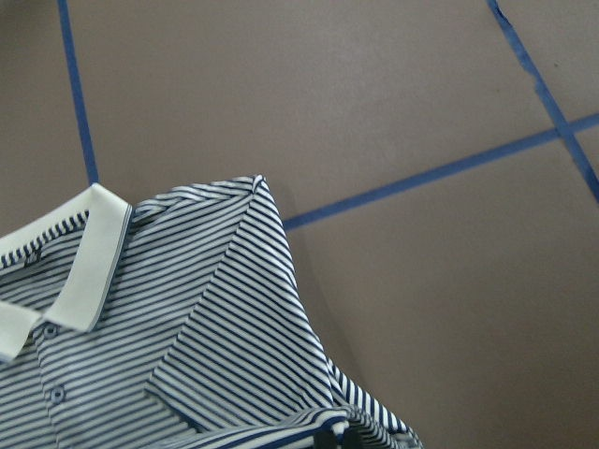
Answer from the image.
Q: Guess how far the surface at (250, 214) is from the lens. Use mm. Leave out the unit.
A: 351
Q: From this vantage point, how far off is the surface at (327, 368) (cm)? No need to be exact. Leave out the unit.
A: 31
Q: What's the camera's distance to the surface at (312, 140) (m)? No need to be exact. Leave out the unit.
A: 0.38
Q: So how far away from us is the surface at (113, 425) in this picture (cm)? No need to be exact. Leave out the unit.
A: 33
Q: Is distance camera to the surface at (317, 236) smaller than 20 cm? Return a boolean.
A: False
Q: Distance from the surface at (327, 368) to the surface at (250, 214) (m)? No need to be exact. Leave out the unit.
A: 0.13
